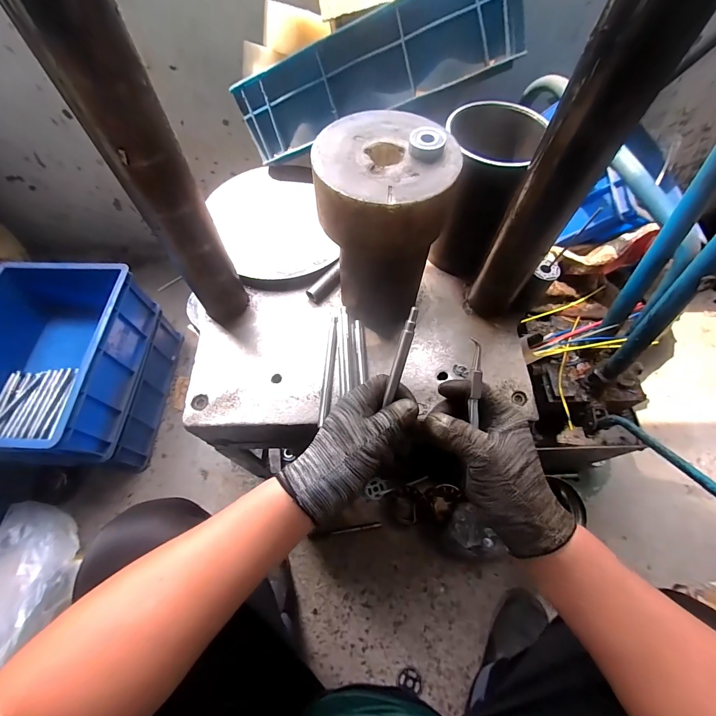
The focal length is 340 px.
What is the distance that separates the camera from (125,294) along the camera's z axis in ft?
2.42

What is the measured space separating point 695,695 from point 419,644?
1.899 ft

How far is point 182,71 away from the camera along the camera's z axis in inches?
28.53

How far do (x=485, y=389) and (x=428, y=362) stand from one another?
0.480 ft

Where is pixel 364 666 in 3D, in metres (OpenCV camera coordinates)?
(0.012, 0.598, 0.662)

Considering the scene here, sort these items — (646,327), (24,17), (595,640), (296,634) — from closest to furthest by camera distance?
(24,17), (595,640), (646,327), (296,634)

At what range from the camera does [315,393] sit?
453 mm

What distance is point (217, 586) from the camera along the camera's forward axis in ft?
0.90

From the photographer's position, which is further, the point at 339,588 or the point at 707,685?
the point at 339,588

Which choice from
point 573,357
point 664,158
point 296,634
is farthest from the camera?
point 664,158

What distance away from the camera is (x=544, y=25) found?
0.53 metres

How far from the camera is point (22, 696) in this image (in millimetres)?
228

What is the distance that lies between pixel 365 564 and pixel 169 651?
54.6cm

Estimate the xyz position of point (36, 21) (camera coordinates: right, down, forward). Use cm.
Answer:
(-20.0, -20.9, 21.3)

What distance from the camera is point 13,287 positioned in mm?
755

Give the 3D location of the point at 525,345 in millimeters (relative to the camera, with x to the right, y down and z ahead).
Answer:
(279, -21, 570)

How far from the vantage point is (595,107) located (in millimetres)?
271

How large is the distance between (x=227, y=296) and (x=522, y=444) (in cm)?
39.9

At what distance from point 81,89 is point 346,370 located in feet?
1.14

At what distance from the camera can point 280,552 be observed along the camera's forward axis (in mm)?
298

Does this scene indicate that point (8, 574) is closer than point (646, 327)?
No

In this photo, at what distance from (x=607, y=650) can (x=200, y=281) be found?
53.3 centimetres
